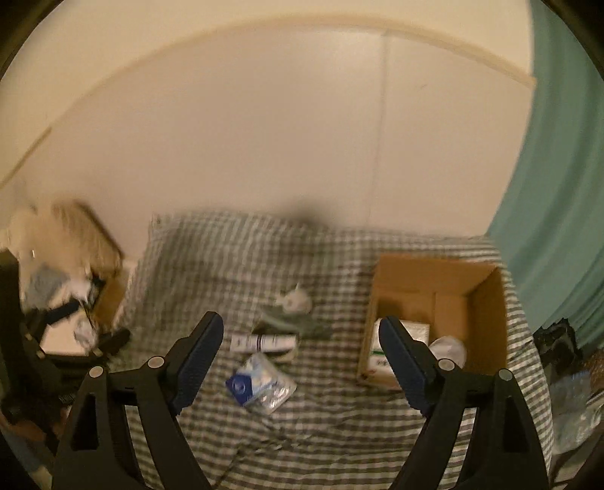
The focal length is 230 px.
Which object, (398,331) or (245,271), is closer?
(398,331)

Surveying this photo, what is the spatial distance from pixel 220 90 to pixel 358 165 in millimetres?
294

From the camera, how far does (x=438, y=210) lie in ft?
1.35

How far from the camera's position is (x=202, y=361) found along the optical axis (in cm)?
8.1

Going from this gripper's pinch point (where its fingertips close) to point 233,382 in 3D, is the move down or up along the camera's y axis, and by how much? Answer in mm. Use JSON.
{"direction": "down", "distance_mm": 161}

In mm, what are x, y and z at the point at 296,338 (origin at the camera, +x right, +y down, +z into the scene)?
(-4, 143, 364)

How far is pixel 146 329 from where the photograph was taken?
37.9 centimetres

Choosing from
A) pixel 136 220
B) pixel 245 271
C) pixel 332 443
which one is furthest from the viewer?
pixel 136 220

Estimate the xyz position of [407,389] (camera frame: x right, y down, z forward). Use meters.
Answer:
(0.042, 0.054, 0.072)

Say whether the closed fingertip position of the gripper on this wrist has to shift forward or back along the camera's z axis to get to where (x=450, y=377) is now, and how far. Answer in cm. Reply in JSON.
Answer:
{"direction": "back", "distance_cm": 7.0}

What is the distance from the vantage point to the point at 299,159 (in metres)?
0.41

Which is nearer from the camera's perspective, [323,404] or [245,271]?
[323,404]

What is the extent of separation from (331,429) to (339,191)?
415 millimetres

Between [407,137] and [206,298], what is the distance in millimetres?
476

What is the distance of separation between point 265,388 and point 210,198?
43.9cm

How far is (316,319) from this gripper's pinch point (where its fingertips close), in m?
0.27

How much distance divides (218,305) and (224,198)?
0.25m

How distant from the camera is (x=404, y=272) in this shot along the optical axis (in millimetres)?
342

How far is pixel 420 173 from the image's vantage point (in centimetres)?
37.1

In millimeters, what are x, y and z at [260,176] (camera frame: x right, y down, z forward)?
(-80, -155, 460)

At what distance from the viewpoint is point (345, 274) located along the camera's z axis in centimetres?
42.2

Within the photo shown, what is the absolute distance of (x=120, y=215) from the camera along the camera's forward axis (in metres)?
0.67

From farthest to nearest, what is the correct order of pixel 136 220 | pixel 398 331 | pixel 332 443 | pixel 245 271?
1. pixel 136 220
2. pixel 245 271
3. pixel 332 443
4. pixel 398 331

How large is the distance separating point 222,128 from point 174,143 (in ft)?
0.45

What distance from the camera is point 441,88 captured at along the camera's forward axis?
0.811 ft

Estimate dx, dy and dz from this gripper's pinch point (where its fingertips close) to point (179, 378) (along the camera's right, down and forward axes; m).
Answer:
(-0.041, 0.007, -0.067)

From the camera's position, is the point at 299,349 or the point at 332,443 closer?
the point at 332,443
